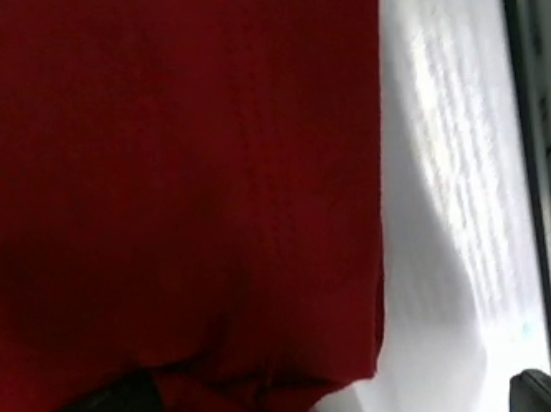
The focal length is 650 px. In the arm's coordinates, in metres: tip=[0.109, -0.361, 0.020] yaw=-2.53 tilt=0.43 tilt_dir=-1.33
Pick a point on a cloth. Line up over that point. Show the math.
Cloth: pixel (103, 148)
Going straight down, the gripper lands at: (330, 376)
Gap right in the image ~ -0.039 m
Gap up in the image ~ 0.057 m
Image right, in the arm's axes = (cos(yaw), sin(yaw)) = (cos(-2.53), sin(-2.53)) = (-0.819, -0.574)
Image up, in the arm's axes = (-sin(yaw), cos(yaw)) = (0.574, -0.819)
Move = gap right * image right + gap up * image up = -0.039 * (-0.819, -0.574) + 0.057 * (0.574, -0.819) = (0.065, -0.024) m
Target = tip + move = (0.109, -0.361) + (0.065, -0.024) = (0.174, -0.385) m
Distance to move = sqrt(0.065**2 + (-0.024)**2) = 0.069 m
Lined up before moving (within 0.02 m)? 0.069 >= 0.02, so no
